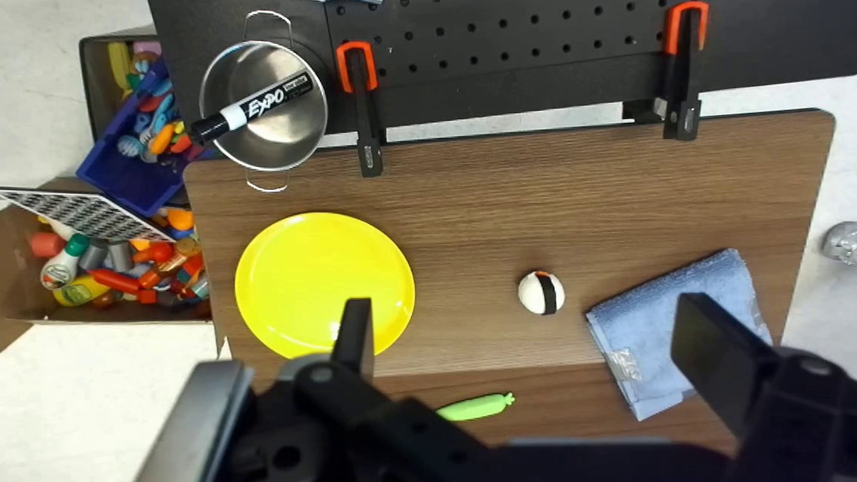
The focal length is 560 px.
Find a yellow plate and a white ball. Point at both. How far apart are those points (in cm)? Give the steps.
Yellow plate: pixel (319, 259), depth ≈ 58.4 cm
White ball: pixel (532, 290), depth ≈ 58.1 cm
Difference in the image plane ≈ 22.5 cm
Depth difference = 58.4 - 58.1 = 0.3 cm
Distance = sqrt(difference in the image plane^2 + depth difference^2) = sqrt(22.5^2 + 0.3^2) = 22.5 cm
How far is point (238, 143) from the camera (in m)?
0.494
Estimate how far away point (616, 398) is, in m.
0.691
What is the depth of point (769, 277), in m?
0.617
